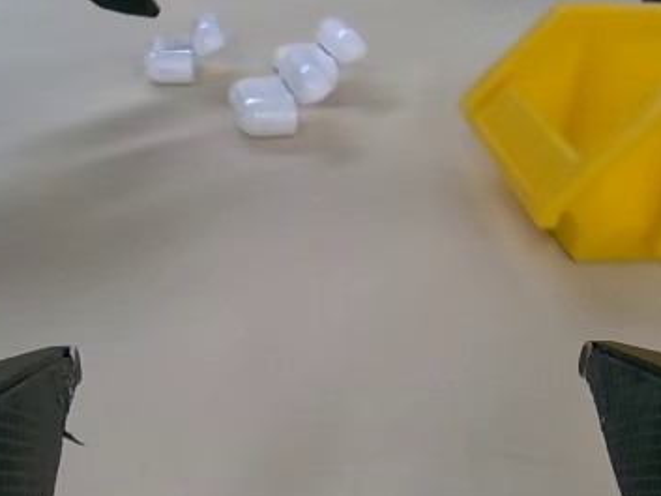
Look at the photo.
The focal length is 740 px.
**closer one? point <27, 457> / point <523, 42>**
point <27, 457>

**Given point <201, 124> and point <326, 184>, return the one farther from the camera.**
point <201, 124>

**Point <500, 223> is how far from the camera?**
13.4 in

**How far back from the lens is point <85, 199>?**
13.5 in

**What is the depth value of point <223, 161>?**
15.1 in

